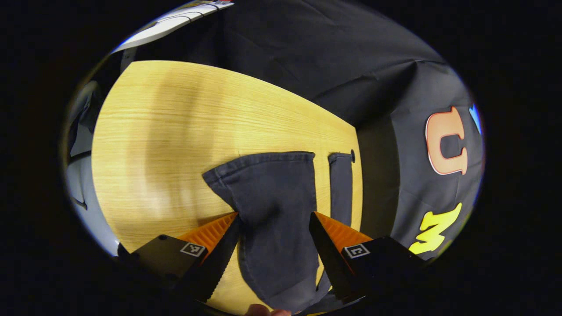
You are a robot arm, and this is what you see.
How far from the camera would you say the light wooden table @ (175, 131) is?
Answer: around 10.7 centimeters
Kindly provide the distance between the dark grey jeans @ (274, 197) and pixel (253, 123).
Answer: around 11.5 centimeters
Now find how far pixel (360, 116) is from the light wooden table @ (175, 131).
Answer: around 64.2 centimeters
Which sits closer to the camera, pixel (237, 75) or pixel (217, 140), in this frame?
Answer: pixel (217, 140)
distance from camera to pixel (265, 85)?
Answer: around 20.0 centimeters
Along the viewing direction, how far away is pixel (273, 247)?
Answer: around 16.3 centimeters
pixel (253, 123) vs pixel (217, 94), which is further away
Answer: pixel (253, 123)
